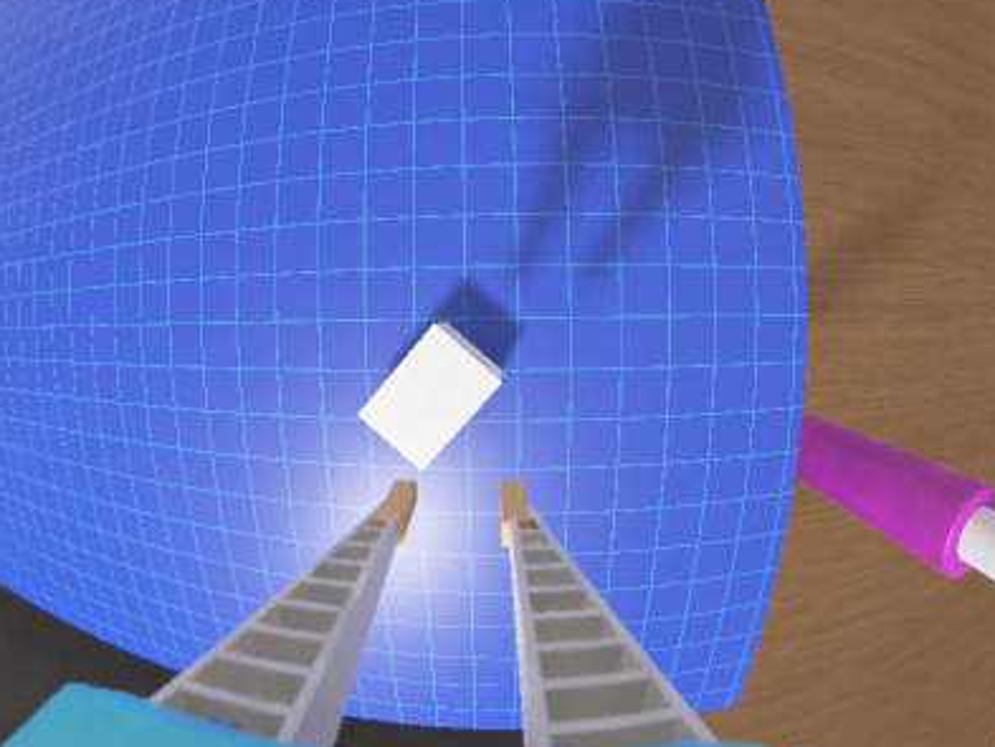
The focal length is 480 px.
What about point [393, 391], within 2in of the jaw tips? No.
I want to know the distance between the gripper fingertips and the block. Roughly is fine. 3in.
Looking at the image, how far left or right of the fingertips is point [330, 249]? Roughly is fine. 3in left.
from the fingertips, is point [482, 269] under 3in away No.
